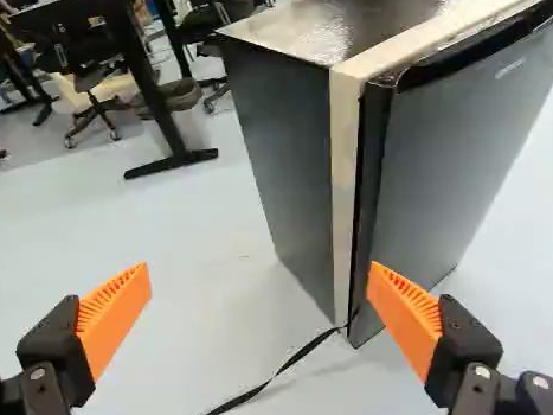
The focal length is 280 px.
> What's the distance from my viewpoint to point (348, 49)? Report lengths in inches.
14.3in.
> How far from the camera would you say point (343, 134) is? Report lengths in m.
0.377m.
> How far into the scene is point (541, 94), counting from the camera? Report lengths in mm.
523mm.
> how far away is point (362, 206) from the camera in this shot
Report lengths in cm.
43.0cm.
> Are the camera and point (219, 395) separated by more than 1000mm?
No.
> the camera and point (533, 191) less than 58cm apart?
No.
